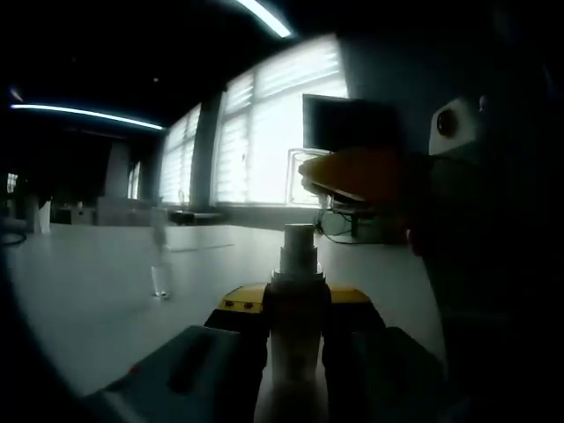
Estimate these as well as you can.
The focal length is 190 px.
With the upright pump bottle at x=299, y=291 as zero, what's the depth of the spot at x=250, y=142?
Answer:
Around 1.82 meters
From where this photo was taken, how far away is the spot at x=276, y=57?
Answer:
Around 1.83 meters
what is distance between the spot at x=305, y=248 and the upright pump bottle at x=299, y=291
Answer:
Around 0.02 meters
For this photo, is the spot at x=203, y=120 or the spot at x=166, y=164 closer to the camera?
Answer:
The spot at x=203, y=120
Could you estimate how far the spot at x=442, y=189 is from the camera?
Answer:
Around 0.07 meters
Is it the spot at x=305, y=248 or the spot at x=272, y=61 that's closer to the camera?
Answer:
The spot at x=305, y=248
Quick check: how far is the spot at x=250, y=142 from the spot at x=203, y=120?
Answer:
Around 1.27 meters
